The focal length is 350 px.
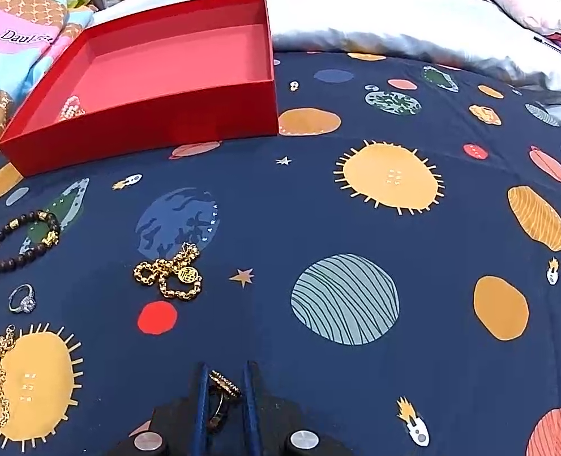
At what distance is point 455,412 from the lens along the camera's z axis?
0.373 feet

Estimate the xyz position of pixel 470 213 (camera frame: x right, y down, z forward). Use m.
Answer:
(0.115, -0.013, 0.191)

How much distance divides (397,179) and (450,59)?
11.85 inches

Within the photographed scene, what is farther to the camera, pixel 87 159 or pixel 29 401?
pixel 87 159

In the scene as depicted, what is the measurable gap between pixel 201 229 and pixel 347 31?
34.0 centimetres

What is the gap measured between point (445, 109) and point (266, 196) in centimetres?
20.9

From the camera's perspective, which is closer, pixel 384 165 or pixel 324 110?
pixel 384 165

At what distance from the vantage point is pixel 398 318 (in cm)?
14.6

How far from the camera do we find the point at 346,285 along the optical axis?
0.16 m

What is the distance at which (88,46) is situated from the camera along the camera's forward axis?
0.38 m

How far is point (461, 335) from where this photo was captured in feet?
0.45

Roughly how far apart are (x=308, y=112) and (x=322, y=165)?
78 mm

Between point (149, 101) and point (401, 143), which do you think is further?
point (401, 143)

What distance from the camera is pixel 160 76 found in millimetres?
334

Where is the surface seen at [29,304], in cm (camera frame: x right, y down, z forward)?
(-14.2, 3.9, 15.9)

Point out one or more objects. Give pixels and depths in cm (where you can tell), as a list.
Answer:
- gold ring [221, 400]
- navy planet-print bedspread [422, 224]: 18.5 cm

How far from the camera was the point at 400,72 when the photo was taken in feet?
1.16

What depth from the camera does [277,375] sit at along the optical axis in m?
0.13
